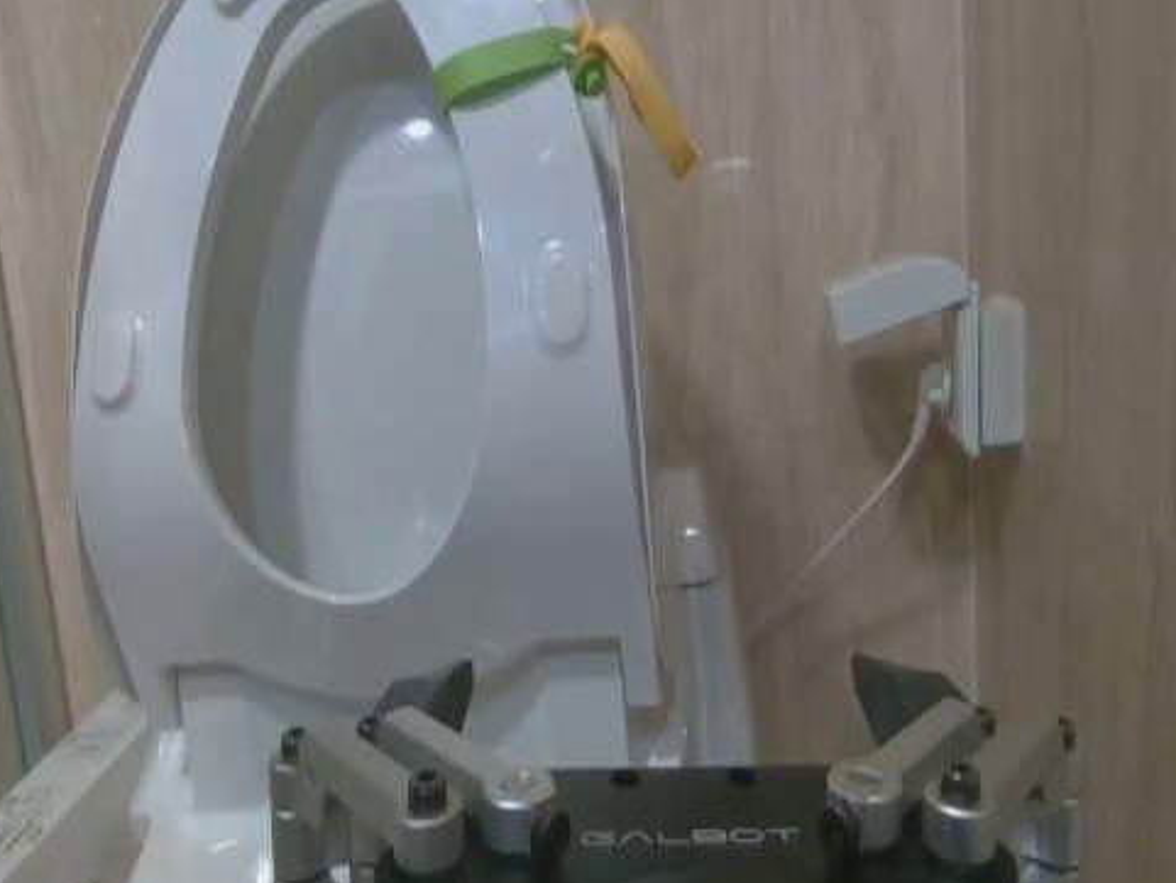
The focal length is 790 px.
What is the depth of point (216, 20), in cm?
52.3
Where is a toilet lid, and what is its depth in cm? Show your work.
Location: (360, 451)
Edges: (83, 296), (625, 265)
Size in pixels = sqrt((625 - 83)^2 + (296 - 265)^2) = 543 px
Physical size: about 35.5 cm
Depth = focal length * physical size / size in pixels = 790 * 35.5 / 543 = 51.6 cm
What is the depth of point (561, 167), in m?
0.47
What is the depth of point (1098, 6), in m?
0.50
